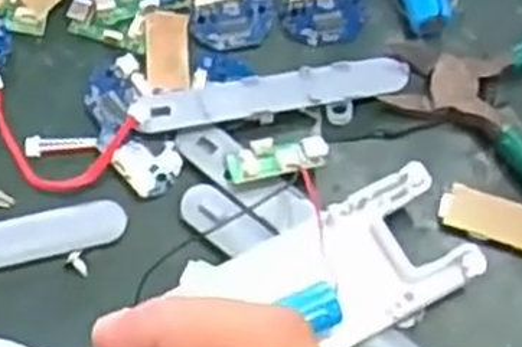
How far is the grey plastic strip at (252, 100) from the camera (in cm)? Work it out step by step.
Edges: (134, 117), (410, 70)
Real size ~ 9.5 cm
Apparent size = sqrt((410 - 134)**2 + (117 - 70)**2) = 280 px
Focal length ~ 1000 px
Depth = focal length * real size / apparent size = 1000 * 9.5 / 280 = 33.9 cm
